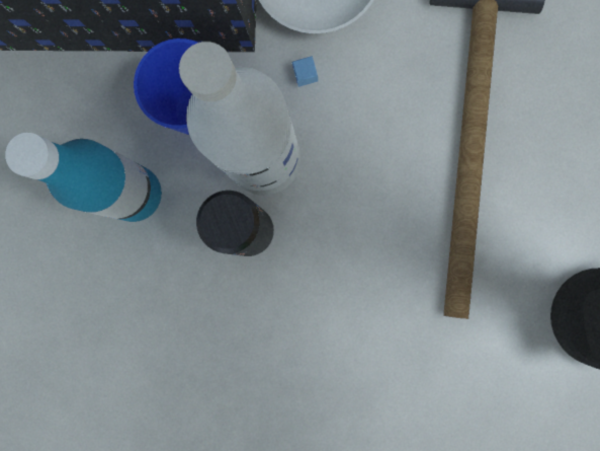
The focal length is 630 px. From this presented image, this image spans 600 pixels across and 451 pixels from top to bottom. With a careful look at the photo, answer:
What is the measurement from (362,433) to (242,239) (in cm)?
25.4

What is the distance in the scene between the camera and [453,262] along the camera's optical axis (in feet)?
2.027

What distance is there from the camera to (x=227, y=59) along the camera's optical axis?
35.7 cm

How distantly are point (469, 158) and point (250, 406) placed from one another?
1.090 ft

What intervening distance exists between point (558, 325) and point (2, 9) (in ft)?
1.947

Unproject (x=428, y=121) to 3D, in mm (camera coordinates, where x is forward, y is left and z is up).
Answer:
(650, -132, 107)

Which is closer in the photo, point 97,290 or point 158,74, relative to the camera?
point 158,74

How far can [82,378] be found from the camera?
25.67 inches

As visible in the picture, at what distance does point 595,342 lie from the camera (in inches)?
21.42

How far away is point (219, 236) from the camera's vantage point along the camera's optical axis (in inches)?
20.42

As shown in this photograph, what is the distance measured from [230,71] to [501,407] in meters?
0.451

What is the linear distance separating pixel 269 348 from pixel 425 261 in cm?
18.1

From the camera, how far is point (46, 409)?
2.139 ft

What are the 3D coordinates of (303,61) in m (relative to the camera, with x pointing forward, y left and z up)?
(0.639, -0.003, 0.166)

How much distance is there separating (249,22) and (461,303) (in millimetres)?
343

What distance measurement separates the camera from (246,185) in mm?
587

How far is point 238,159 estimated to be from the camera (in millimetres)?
460

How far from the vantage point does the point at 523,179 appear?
0.641 m

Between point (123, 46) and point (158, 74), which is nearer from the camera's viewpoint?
point (158, 74)

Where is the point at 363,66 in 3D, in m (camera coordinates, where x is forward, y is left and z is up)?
(0.658, -0.066, 0.165)
